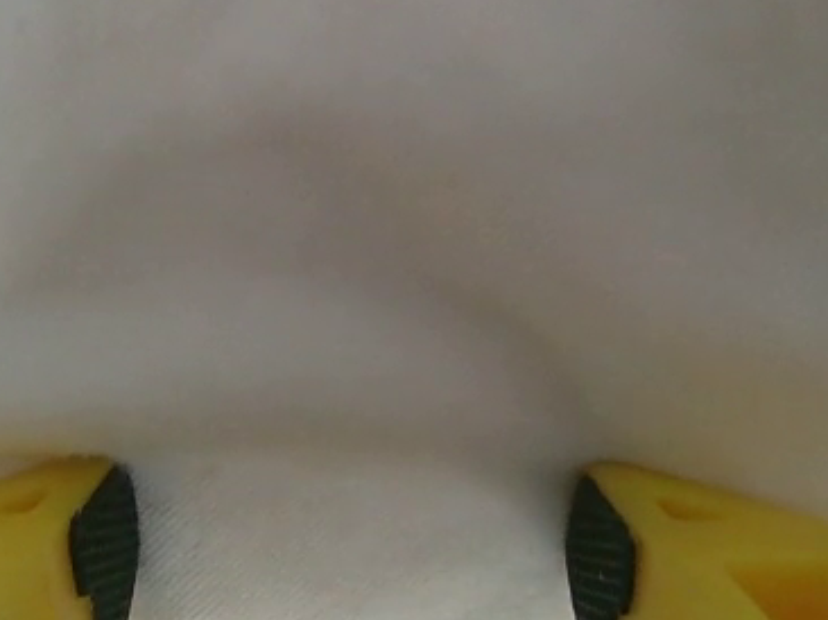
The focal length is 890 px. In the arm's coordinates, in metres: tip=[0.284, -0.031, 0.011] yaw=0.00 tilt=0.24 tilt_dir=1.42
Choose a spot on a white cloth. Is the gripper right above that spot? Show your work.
White cloth: at (358, 82)
Where the gripper would land: (354, 504)
Offset right in the picture ≈ 0.000 m
Offset up in the picture ≈ 0.044 m
Picture right, in the arm's axes = (cos(yaw), sin(yaw)) = (cos(0.00), sin(0.00)) = (1.000, 0.000)
Picture up, in the arm's axes = (-sin(yaw), cos(yaw)) = (0.000, 1.000)
Move = offset right × picture right + offset up × picture up = 0.000 × (1.000, 0.000) + 0.044 × (0.000, 1.000) = (0.000, 0.044) m
New position = tip + move = (0.284, -0.031) + (0.000, 0.044) = (0.284, 0.013) m
Length of the move = √(0.000² + 0.044²) = 0.044 m
Lined up (within 0.02 m)? 0.044 ≥ 0.02, so no
